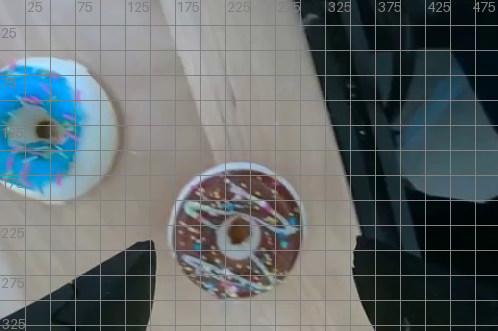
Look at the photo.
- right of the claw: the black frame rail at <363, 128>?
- yes
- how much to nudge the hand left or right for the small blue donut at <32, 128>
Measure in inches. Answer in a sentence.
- The left/right displacement of the small blue donut at <32, 128> relative to the tool tip is 3.0 inches left.
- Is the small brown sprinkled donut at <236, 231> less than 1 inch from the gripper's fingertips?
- yes
